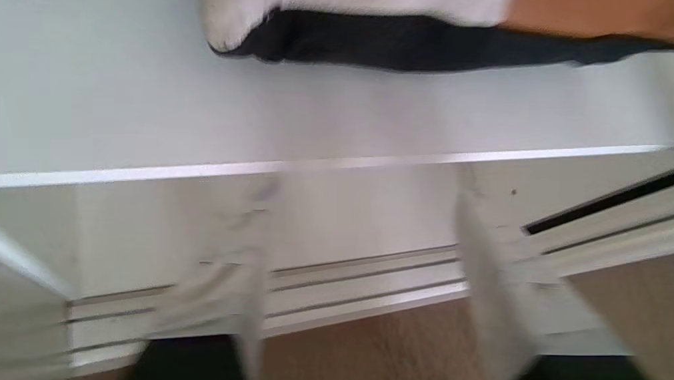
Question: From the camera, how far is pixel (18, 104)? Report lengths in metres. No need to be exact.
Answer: 0.26

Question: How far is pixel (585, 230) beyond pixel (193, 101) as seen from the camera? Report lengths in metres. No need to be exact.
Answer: 0.36

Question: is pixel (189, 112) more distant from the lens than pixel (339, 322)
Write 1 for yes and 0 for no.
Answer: 0

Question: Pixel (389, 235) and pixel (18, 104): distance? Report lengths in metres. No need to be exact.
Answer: 0.69

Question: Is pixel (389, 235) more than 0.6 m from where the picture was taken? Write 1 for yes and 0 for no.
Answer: 1

